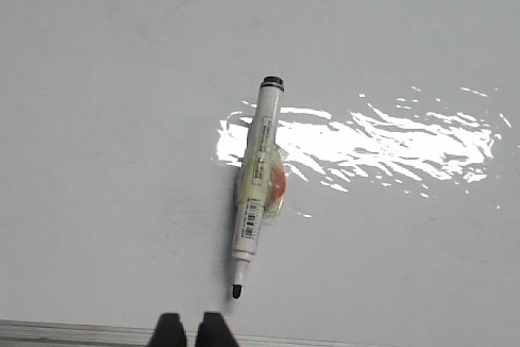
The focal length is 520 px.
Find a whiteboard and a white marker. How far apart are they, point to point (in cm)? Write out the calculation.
Whiteboard: pixel (12, 127), depth ≈ 33.1 cm
White marker: pixel (255, 185), depth ≈ 30.6 cm
Gap in the image plane ≈ 15.5 cm
Depth gap = 33.1 - 30.6 = 2.5 cm
Total distance = √(gap in the image plane² + depth gap²) = √(15.5² + 2.5²) = 15.7 cm
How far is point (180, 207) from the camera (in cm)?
32.1
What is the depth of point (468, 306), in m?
0.31
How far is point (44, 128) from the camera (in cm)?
33.2
